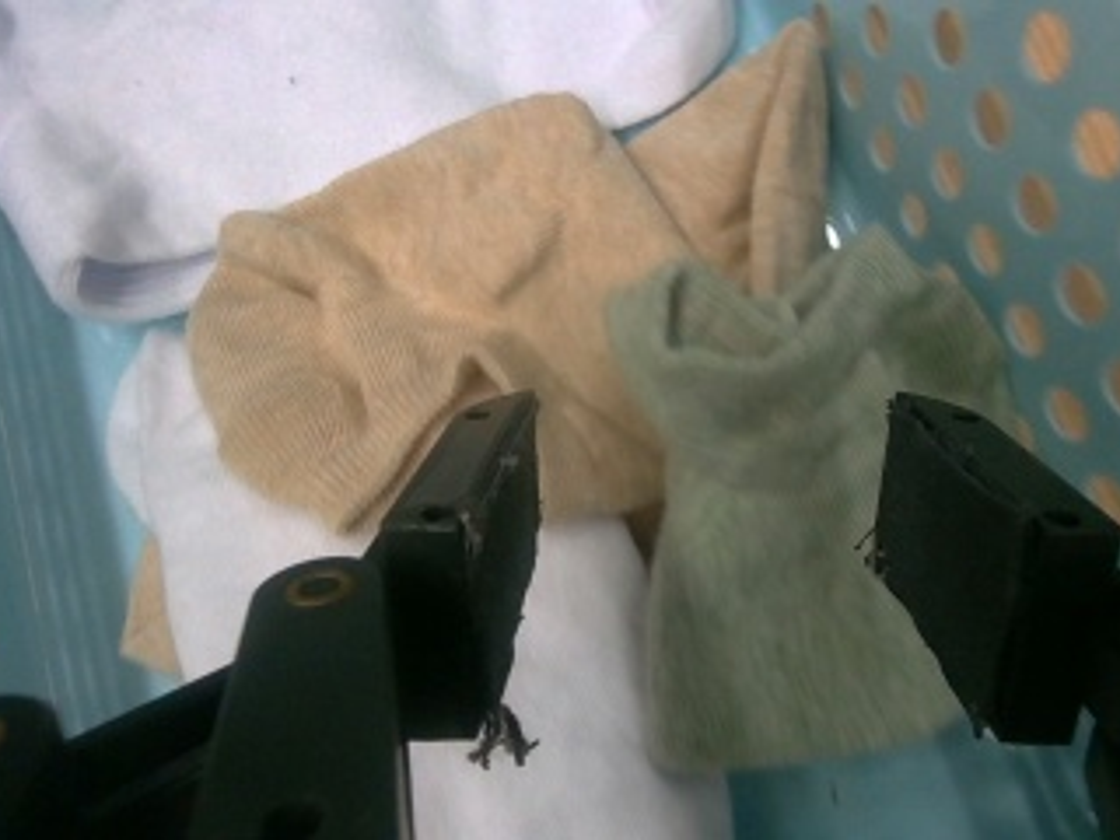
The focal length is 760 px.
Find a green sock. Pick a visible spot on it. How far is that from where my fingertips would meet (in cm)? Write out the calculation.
Where the fingertips would meet: pixel (695, 477), depth ≈ 11.2 cm
Green sock: pixel (789, 526), depth ≈ 11.7 cm
Forward = object depth - fingertip depth = 11.7 - 11.2 = 0.5 cm
Right of the fingertips ≈ 1.5 cm
Down from the fingertips ≈ 0.8 cm
Straight-line distance = √(forward² + right² + down²) = √(0.5² + 1.5² + 0.8²) = 1.8 cm
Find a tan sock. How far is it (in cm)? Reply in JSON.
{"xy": [421, 299], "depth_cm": 14.8}
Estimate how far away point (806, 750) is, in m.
0.120
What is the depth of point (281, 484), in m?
0.131
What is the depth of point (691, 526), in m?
0.121
